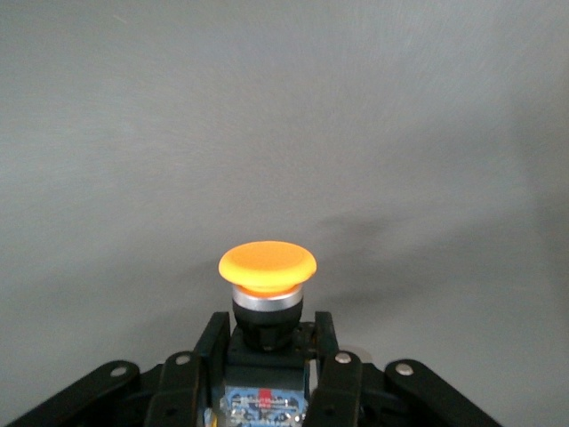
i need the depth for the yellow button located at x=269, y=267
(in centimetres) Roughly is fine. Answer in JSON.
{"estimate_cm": 13}
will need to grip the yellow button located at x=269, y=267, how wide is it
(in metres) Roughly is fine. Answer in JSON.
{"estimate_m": 0.04}
